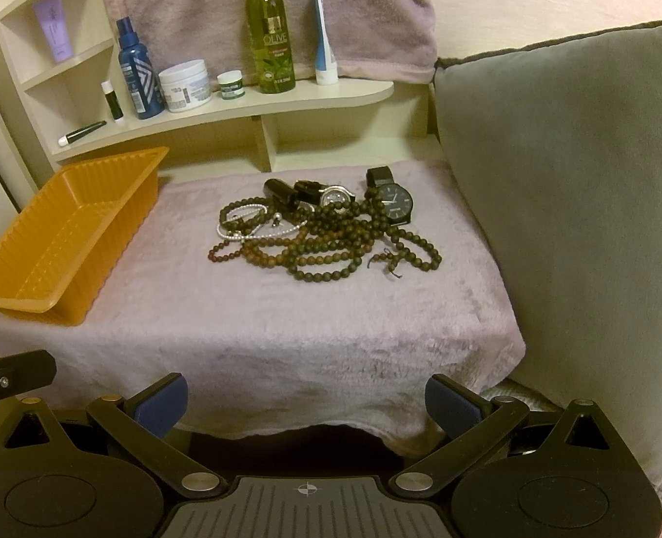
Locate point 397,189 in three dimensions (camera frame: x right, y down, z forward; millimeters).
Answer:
(74, -89, 402)

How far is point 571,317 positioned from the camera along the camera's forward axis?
0.895 ft

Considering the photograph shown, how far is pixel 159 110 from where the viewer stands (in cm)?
45.3

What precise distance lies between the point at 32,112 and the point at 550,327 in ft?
2.32

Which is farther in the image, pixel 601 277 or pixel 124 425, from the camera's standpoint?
pixel 601 277

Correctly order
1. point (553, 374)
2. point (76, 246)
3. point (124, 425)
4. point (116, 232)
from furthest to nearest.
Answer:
point (76, 246), point (116, 232), point (553, 374), point (124, 425)

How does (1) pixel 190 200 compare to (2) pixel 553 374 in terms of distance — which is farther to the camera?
(1) pixel 190 200

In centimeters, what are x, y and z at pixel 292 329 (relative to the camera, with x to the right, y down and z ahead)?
(-3.2, 5.1, 30.7)

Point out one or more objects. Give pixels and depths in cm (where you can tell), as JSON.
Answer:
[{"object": "pale lilac towel", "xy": [259, 342], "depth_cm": 30.3}, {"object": "green olive spray bottle", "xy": [269, 40], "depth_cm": 38.6}, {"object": "thin white bead bracelet", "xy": [254, 229]}, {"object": "black watch", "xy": [394, 200], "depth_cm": 39.7}, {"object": "curved shelf", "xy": [259, 103], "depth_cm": 42.0}, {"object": "white jar", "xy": [184, 86], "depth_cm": 41.3}]

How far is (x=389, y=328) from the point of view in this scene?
30.4 centimetres

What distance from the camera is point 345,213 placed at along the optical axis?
396 millimetres

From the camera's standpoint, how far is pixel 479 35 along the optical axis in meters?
0.44

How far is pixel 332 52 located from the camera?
419 mm

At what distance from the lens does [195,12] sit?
0.38m

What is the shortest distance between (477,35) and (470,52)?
31mm

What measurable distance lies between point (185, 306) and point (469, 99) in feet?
1.24

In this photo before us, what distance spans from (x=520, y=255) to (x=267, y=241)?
255mm

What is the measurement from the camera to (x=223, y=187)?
0.47 metres
